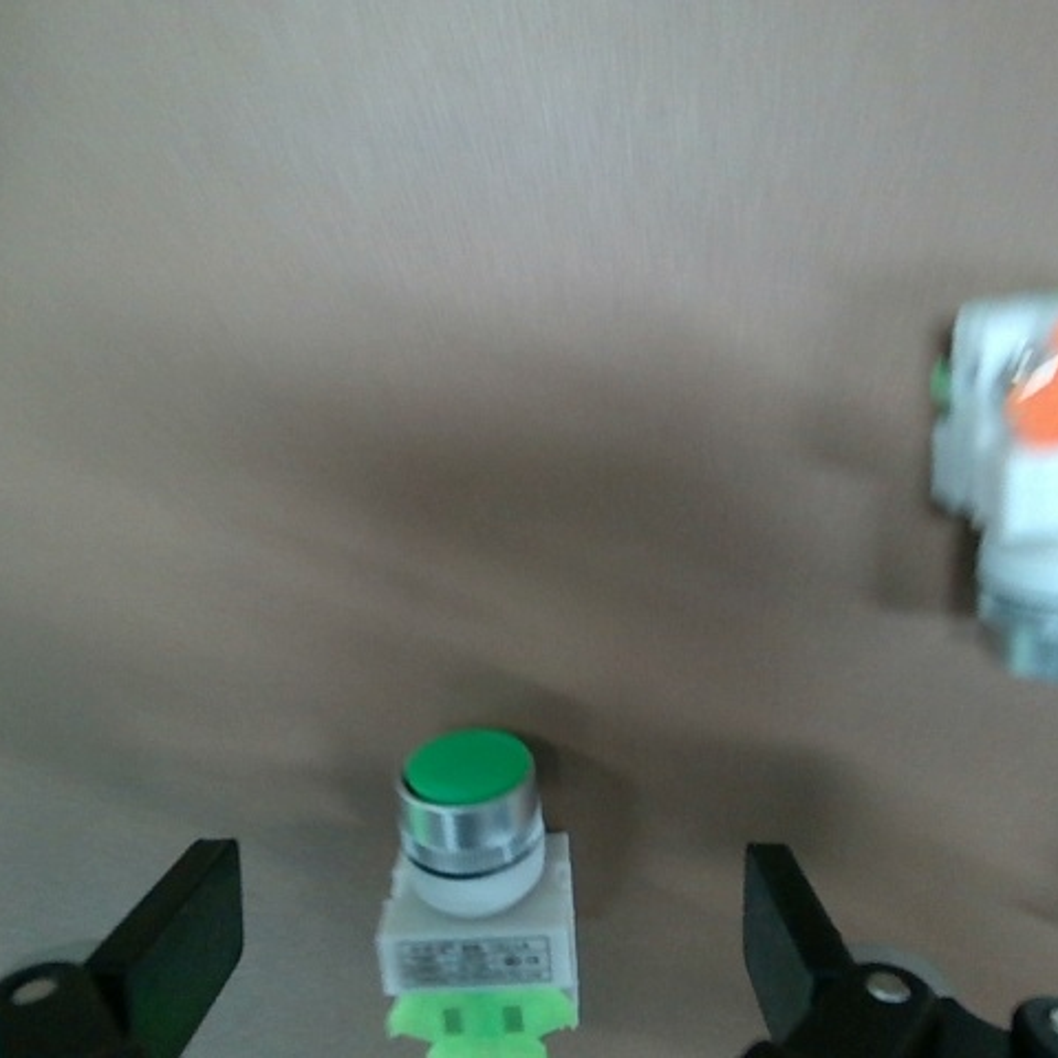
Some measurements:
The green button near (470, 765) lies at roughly 0.166 metres from the camera.
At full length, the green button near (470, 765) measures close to 0.024 metres.
